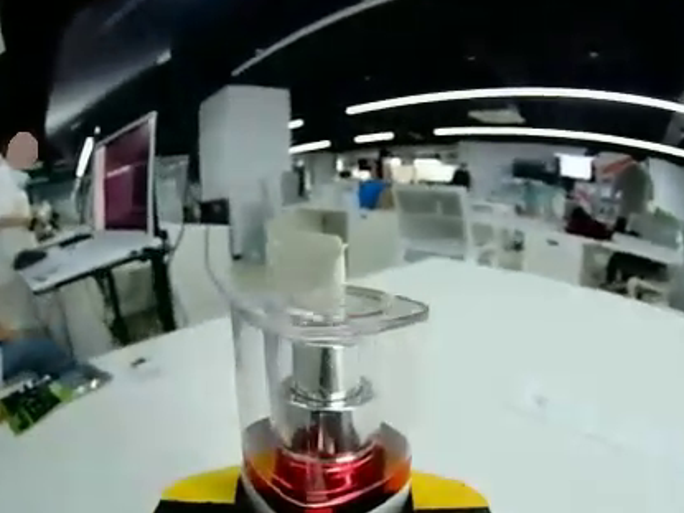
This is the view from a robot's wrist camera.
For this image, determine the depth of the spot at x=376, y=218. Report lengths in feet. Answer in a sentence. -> It's roughly 9.1 feet from the lens.
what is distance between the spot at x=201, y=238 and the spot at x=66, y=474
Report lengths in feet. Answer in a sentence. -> That's roughly 6.1 feet.
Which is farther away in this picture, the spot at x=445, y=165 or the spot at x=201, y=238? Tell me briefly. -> The spot at x=445, y=165, by depth.
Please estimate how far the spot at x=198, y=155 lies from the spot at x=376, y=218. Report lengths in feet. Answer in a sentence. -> It's about 9.1 feet.
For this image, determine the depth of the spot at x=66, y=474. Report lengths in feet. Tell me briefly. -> Roughly 0.6 feet from the viewpoint.
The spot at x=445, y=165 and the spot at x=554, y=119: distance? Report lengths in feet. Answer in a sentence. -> My estimate is 5.9 feet.
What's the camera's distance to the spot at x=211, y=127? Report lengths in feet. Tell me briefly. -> 13.1 feet from the camera.
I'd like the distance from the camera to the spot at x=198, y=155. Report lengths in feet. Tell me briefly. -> Maybe 13.8 feet.
